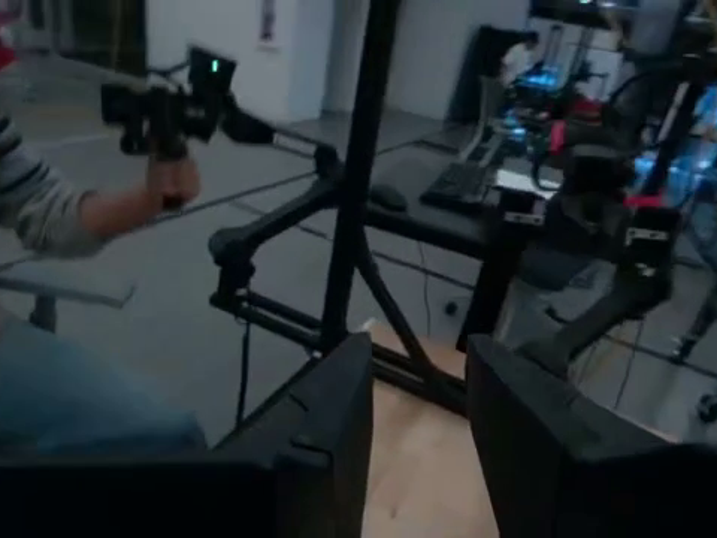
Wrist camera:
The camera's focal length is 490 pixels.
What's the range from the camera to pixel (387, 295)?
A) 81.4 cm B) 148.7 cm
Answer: A)
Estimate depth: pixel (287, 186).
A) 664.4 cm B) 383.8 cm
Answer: B)
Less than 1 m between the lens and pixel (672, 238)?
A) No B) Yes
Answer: B)
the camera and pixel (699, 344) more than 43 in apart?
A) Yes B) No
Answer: A)
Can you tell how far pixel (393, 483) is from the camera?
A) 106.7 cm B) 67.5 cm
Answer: B)
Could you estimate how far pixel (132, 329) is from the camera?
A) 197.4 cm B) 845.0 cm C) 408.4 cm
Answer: A)
